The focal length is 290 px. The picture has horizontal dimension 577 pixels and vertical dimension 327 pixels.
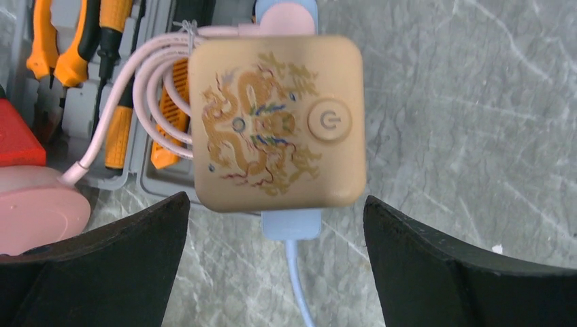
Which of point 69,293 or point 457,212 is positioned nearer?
point 69,293

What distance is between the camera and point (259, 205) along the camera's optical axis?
0.10 meters

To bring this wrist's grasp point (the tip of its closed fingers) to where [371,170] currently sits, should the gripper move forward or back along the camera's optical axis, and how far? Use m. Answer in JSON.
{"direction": "forward", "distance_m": 0.109}

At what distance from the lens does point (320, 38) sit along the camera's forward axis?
3.64 inches

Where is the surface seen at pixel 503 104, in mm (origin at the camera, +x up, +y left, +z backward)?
(52, -186, -251)

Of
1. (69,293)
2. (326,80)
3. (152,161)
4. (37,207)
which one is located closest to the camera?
(69,293)

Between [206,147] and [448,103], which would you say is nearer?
[206,147]

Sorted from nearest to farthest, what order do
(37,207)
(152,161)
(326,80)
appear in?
(326,80) → (37,207) → (152,161)

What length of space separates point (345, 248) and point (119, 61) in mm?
261

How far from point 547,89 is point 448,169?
10.7 cm

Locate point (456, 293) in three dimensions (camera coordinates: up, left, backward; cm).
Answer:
(-3.0, -3.9, -6.7)

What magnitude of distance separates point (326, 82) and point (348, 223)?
0.621 feet

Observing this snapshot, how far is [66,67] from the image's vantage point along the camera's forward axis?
247mm

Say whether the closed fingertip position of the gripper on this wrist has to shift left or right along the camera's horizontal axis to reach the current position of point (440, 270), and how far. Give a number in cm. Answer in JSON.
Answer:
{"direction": "right", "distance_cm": 4.5}

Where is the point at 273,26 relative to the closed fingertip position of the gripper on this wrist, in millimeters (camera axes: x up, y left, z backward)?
(106, 3, -38)

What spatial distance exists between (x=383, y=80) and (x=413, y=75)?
0.03m

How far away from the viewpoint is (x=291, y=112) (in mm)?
93

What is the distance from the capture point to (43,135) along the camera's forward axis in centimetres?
25.6

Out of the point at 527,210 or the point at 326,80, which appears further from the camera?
the point at 527,210

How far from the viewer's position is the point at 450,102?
0.832 feet

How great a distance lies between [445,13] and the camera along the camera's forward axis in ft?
0.83

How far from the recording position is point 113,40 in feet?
0.82

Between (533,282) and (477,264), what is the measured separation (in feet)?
0.06

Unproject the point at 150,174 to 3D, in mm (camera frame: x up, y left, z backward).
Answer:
(-8, 122, -259)

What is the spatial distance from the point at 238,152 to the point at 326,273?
0.662 feet

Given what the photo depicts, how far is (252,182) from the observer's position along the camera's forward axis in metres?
0.10

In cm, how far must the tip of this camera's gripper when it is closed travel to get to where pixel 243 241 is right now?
13.2
